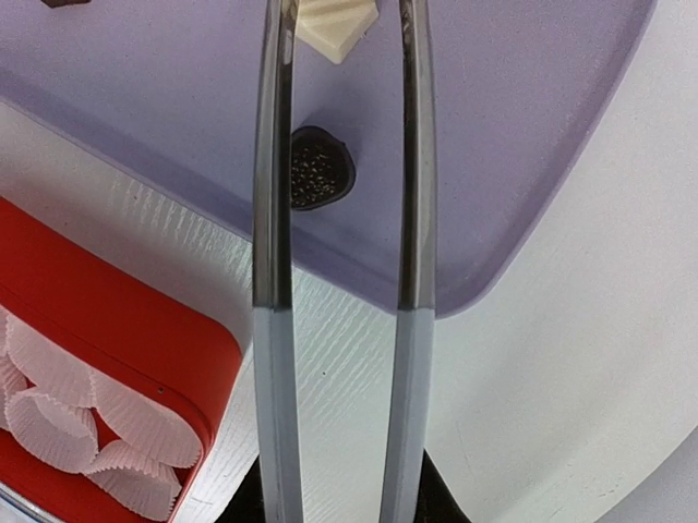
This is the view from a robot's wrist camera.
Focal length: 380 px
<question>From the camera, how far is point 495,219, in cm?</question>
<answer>It's about 15.0 cm away.</answer>
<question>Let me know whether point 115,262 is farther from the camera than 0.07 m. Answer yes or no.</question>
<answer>yes</answer>
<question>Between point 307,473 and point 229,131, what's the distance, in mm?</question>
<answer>Looks like 199 mm.</answer>
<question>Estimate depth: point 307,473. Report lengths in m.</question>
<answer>I'd estimate 0.210 m.</answer>
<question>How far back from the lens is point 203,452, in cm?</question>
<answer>About 12.4 cm.</answer>
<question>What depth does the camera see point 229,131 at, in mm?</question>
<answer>Roughly 136 mm.</answer>
